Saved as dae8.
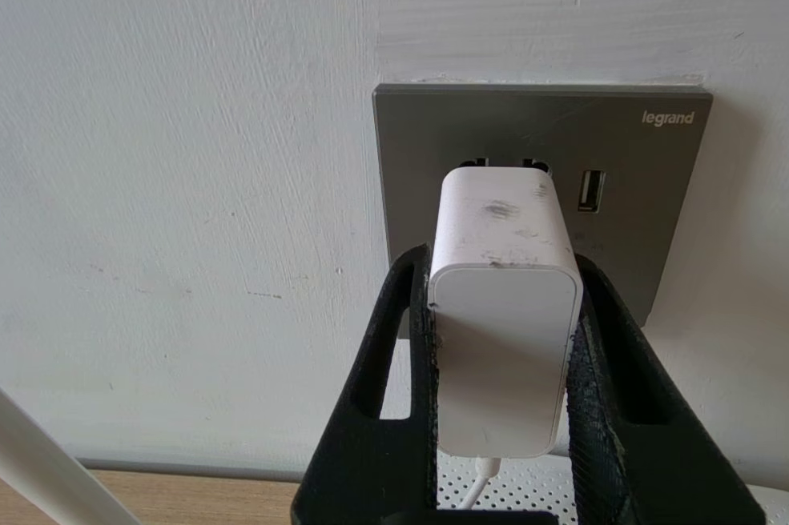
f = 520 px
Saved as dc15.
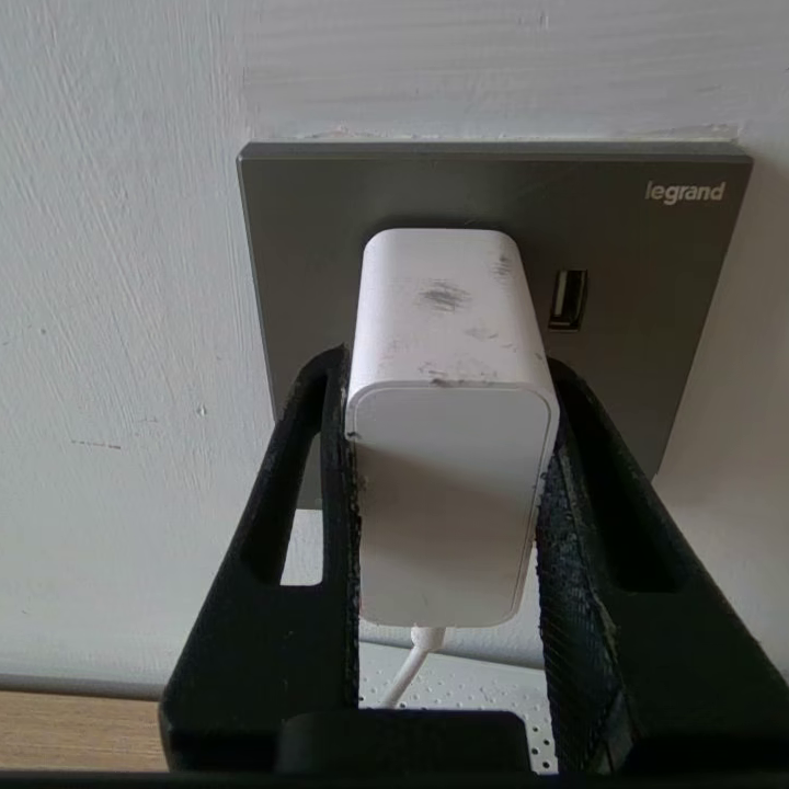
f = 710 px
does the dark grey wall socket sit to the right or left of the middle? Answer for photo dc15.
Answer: right
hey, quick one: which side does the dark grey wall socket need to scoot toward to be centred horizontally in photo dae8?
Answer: left
